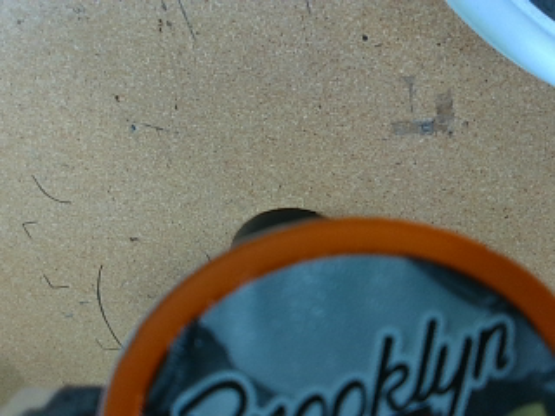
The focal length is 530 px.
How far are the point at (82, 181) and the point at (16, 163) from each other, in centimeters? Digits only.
5.8
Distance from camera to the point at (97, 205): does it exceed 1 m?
No
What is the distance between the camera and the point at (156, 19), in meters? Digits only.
0.373
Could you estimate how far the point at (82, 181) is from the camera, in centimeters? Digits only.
46.6
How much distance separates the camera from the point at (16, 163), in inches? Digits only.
18.2
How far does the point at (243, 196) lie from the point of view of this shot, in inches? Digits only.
17.9
